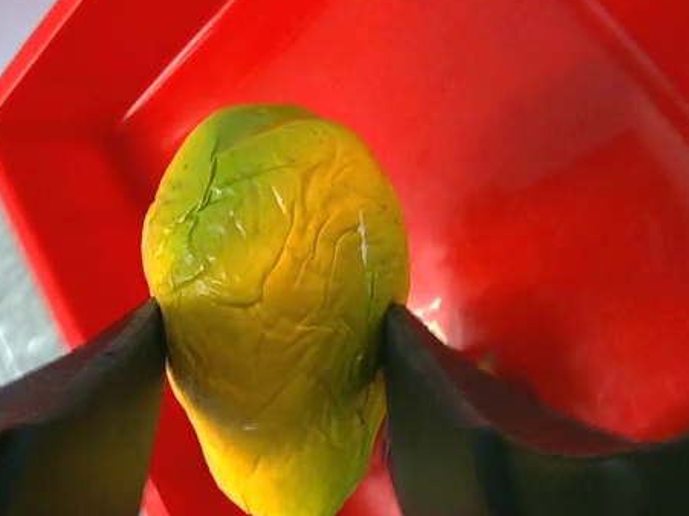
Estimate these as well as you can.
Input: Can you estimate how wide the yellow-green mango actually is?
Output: 2.1 inches.
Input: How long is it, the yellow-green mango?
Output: 3.9 inches.
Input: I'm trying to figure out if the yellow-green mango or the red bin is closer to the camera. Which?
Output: The yellow-green mango.
